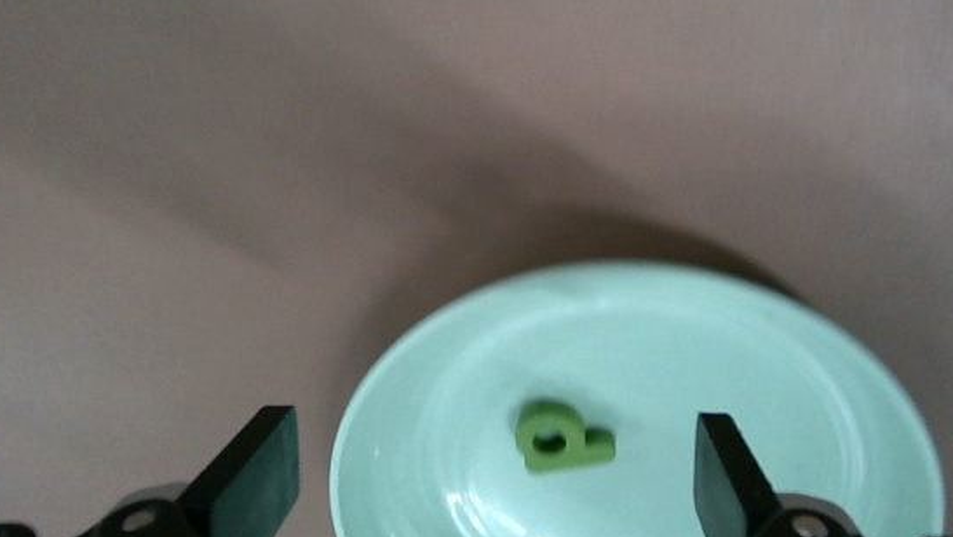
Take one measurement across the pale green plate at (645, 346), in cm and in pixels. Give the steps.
Actual size ≈ 18.1 cm
Opposite edges: (338, 431), (925, 431)
Size in the image = 925 - 338 = 587 px
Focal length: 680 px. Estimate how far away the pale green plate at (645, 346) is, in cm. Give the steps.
Depth = focal length * actual size / size in the image = 680 * 18.1 / 587 = 21.0 cm
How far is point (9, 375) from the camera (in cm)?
26.1
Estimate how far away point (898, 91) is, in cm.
19.0
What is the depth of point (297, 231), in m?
0.226
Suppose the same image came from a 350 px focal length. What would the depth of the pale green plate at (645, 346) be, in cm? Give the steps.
Depth = focal length * actual size / size in the image = 350 * 18.1 / 587 = 10.8 cm
